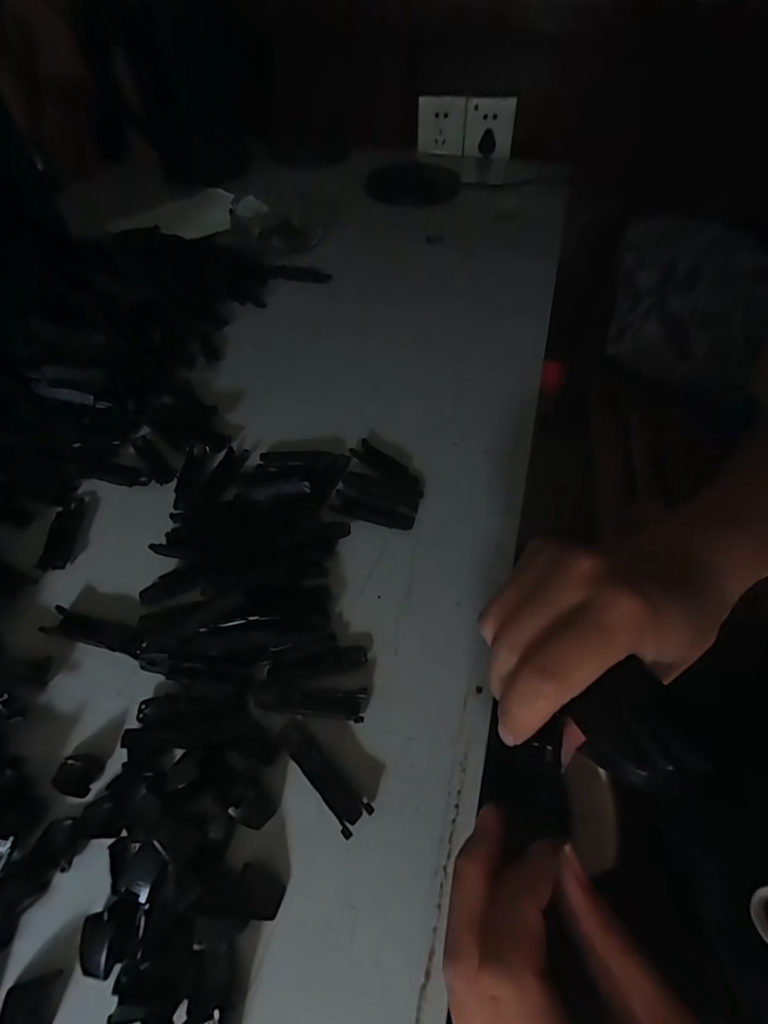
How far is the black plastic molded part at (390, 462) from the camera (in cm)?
38.3
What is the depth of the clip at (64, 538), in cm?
34.6
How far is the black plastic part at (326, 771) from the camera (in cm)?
25.2
